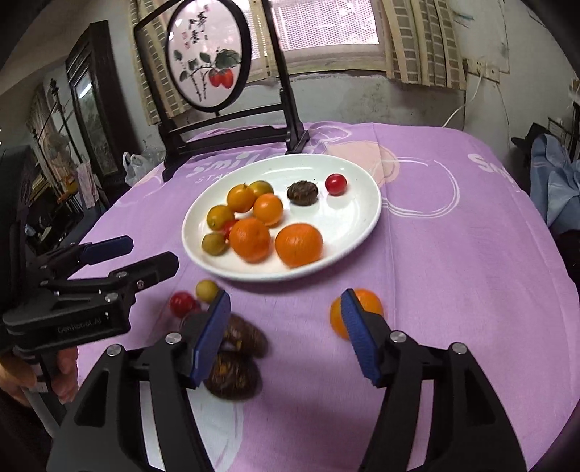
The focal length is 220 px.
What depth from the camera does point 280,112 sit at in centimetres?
96.8

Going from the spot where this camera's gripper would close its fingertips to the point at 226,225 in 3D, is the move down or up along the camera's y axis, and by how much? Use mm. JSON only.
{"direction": "up", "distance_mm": 50}

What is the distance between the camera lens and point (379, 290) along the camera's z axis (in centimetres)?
18.7

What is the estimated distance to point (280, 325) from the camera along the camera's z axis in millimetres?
186

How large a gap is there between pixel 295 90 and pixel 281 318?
1013mm

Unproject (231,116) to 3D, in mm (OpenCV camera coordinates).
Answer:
(-119, -258, 418)

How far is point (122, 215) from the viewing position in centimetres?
39.7

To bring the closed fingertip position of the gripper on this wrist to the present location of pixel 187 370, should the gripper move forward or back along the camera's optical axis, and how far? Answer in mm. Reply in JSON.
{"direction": "back", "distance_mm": 68}

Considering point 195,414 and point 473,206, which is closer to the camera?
point 195,414

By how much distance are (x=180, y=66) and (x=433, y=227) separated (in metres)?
0.598

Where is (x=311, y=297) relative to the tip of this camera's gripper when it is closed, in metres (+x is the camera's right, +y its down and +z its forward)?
(0.021, 0.019, 0.072)

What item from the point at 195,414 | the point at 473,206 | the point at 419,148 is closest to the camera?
the point at 195,414

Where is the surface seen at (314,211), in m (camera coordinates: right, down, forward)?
(0.035, -0.032, 0.283)

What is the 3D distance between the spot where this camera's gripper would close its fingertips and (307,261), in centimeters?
7.4

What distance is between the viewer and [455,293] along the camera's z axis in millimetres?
157

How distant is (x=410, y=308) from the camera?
16.4cm

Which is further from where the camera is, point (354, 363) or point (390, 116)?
point (390, 116)

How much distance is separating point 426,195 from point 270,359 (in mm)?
270

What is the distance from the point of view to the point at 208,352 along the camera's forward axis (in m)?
0.079

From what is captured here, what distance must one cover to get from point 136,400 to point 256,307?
155 millimetres

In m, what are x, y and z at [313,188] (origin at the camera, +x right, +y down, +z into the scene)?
(0.034, -0.063, 0.288)

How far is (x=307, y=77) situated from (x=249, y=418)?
1.100 m

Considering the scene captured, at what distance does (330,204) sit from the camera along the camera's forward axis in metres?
0.287

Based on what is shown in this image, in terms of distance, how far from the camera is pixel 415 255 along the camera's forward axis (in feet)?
0.653

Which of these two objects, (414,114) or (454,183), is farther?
(414,114)

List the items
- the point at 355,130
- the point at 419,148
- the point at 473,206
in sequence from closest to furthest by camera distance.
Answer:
the point at 473,206 → the point at 419,148 → the point at 355,130

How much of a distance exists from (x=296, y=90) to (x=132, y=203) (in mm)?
847
